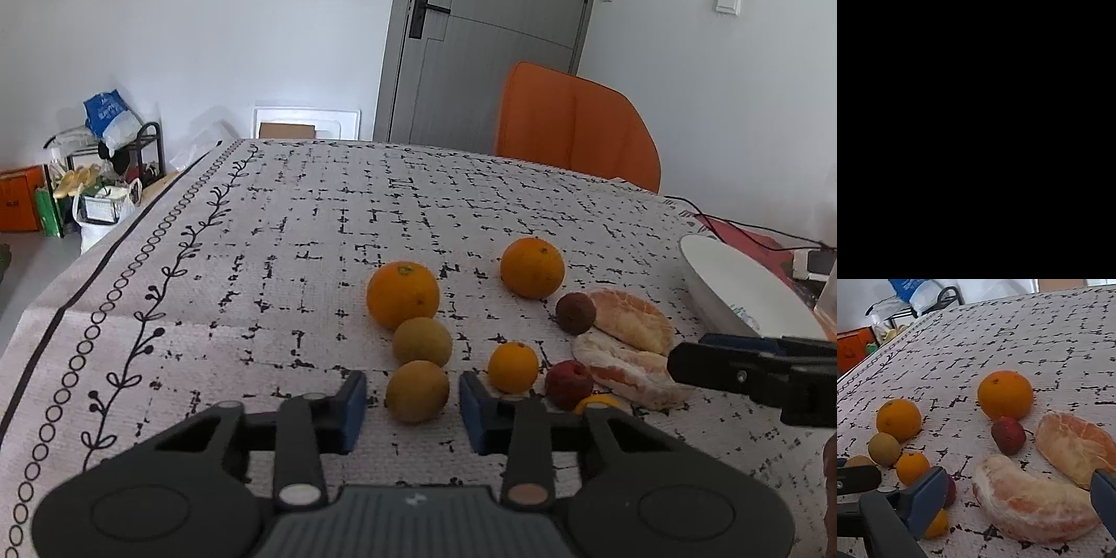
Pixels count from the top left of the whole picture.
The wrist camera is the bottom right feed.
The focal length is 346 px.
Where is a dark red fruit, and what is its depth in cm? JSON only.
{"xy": [1008, 434], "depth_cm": 22.7}
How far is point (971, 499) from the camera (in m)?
0.207
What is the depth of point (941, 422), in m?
0.292
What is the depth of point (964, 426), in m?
0.279
